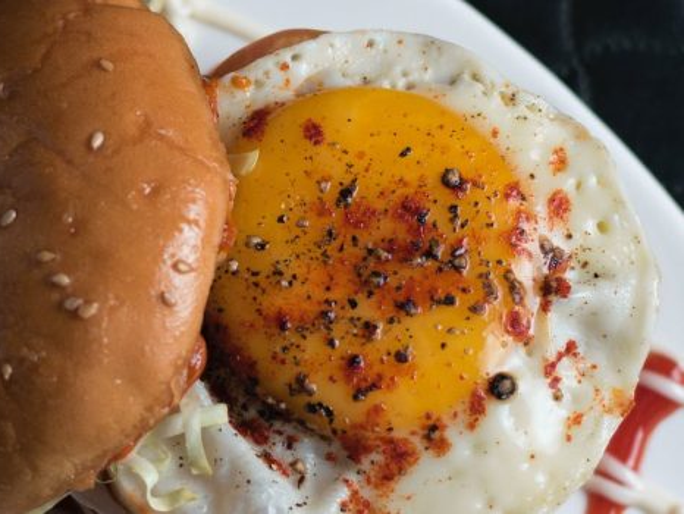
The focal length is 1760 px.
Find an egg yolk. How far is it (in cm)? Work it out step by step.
Position in the image: (370, 262)
Edge pixels: (364, 432), (376, 88)
Size in the image = √((376 − 364)² + (432 − 88)²) = 344 px
Physical size ≈ 4.7 cm
Distance from the camera = focal length × physical size ÷ size in the image = 1760 × 4.7 ÷ 344 = 24.0 cm
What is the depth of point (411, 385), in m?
0.238
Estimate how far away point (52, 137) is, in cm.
21.6
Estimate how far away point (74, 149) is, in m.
0.215
